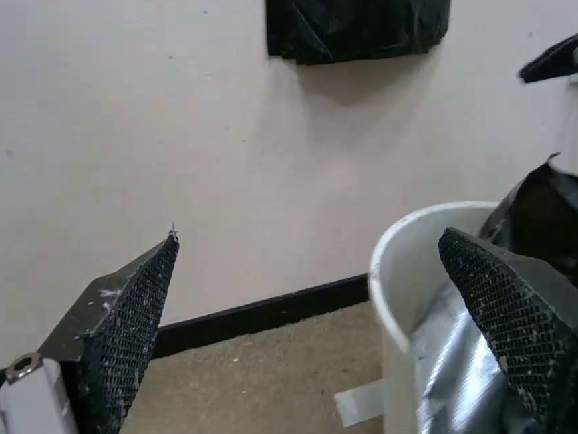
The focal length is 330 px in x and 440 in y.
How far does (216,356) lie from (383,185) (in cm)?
41.8

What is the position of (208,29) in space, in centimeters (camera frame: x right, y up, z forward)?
(-12.4, 21.5, 49.5)

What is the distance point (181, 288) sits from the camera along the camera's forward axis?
0.63 metres

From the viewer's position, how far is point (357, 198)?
2.117 ft

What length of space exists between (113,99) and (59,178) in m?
0.14

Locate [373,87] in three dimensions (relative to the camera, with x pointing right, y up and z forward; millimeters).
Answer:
(149, 172, 579)

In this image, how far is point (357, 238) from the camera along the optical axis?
2.208ft

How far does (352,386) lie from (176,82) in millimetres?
485

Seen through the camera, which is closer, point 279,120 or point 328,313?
point 279,120

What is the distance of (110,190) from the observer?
1.771 ft

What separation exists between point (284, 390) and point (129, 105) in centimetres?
44.3

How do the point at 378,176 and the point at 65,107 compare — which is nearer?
the point at 65,107

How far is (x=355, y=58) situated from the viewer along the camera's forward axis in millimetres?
516

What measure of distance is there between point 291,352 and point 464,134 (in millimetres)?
468

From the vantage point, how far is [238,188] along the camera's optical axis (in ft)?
1.94

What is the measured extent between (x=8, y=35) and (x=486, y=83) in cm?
78.2

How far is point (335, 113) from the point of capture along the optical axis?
58.2cm

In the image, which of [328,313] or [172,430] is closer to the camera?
[172,430]

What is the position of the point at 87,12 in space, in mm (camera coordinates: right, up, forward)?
(-287, 219, 453)

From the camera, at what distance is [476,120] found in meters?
0.64

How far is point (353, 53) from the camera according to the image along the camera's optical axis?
51.2cm
